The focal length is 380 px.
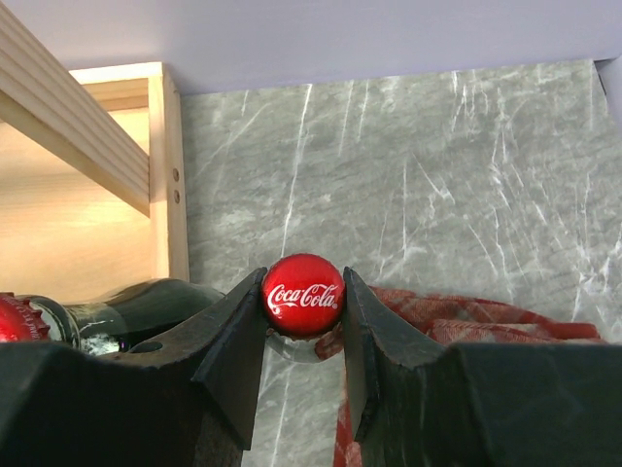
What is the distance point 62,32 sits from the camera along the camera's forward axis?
32.3 cm

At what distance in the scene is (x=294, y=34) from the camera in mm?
353

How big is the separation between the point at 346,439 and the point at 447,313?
13.7cm

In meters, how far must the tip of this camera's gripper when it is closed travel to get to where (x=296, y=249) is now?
0.223

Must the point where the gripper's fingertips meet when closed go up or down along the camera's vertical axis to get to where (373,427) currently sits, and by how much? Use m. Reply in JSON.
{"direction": "down", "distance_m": 0.017}

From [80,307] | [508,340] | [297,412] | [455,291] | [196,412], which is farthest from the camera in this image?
[455,291]

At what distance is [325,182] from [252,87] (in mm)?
134

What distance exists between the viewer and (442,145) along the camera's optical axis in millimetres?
403

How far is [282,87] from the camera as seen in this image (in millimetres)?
416

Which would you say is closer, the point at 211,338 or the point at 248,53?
the point at 211,338

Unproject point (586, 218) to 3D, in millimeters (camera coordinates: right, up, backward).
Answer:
(275, 13, -388)

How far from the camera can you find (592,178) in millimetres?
399

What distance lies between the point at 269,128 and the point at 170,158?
0.107 meters

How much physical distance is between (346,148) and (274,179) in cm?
8.2

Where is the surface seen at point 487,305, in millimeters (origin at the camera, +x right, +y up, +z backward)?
(156, -68, -350)

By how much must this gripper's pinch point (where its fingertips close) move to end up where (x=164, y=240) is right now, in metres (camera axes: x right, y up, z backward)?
(-0.122, 0.011, -0.167)

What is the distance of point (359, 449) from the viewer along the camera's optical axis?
0.302 m

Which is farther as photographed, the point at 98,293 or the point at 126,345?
the point at 98,293

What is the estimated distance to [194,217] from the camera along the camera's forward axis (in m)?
0.377

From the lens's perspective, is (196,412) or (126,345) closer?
(196,412)

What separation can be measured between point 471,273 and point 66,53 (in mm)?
431

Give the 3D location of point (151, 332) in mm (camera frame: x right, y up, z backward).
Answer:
(-59, -36, -135)

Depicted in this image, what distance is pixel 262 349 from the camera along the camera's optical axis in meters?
0.137

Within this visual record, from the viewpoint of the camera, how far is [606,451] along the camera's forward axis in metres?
0.028

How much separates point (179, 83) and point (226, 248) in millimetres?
179

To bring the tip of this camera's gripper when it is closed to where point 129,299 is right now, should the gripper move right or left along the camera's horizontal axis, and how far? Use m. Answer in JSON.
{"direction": "left", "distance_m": 0.062}

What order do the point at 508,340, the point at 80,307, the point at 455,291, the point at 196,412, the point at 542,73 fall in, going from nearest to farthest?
the point at 196,412 → the point at 80,307 → the point at 508,340 → the point at 455,291 → the point at 542,73
